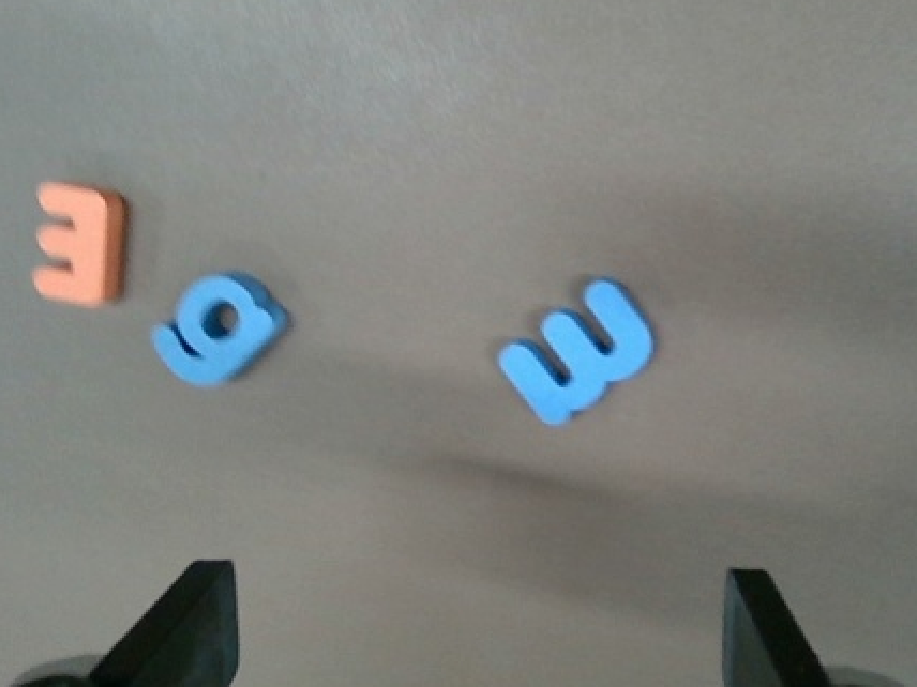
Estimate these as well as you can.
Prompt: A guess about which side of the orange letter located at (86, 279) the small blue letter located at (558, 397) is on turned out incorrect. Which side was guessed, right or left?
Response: left

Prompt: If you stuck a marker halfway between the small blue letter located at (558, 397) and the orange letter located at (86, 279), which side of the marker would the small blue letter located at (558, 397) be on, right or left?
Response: right

